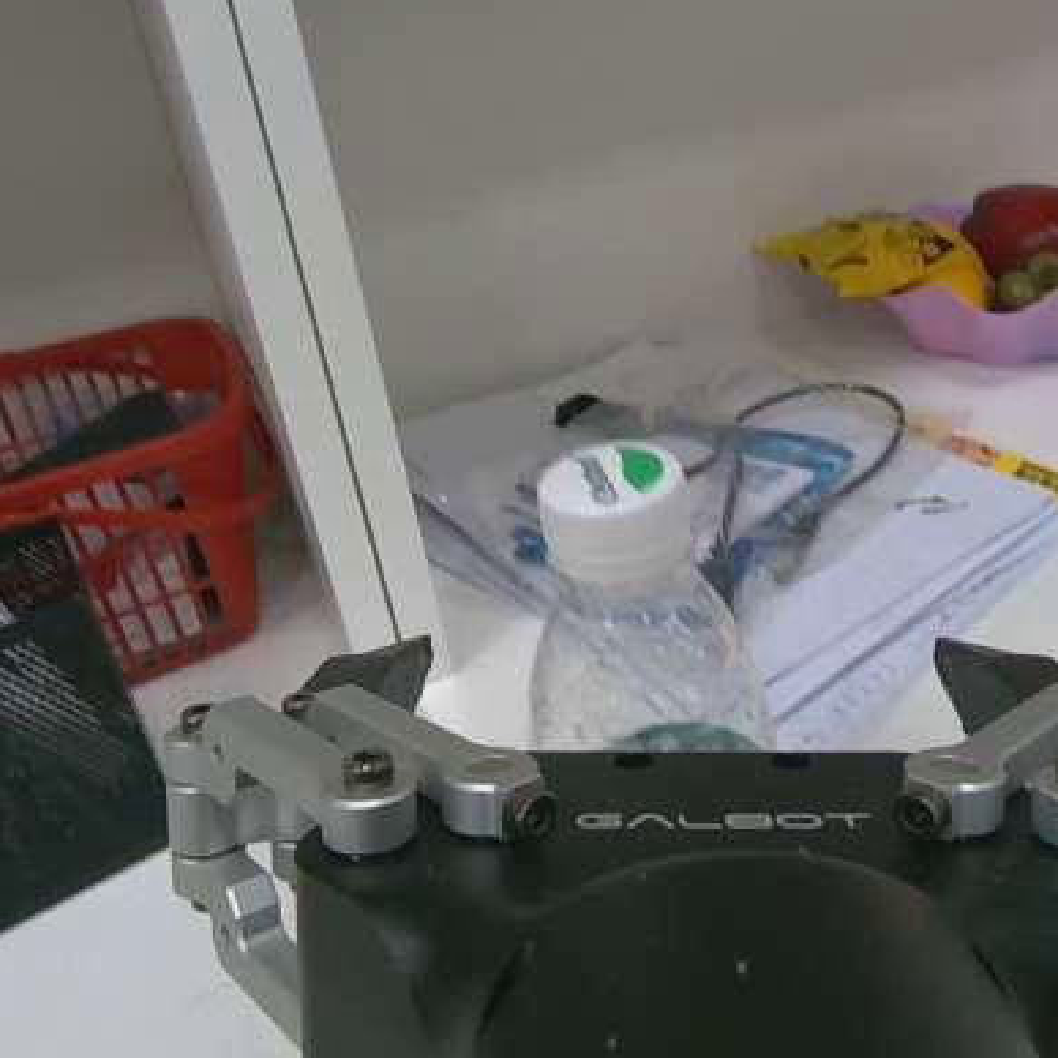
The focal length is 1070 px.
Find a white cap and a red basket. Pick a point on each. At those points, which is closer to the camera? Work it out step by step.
White cap: at (612, 503), depth ~ 22.2 cm
Red basket: at (159, 514), depth ~ 42.4 cm
Comparison: 22.2 < 42.4
Closer to the camera: white cap
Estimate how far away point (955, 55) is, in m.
0.755
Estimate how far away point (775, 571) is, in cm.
46.5
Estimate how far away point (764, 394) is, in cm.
59.4
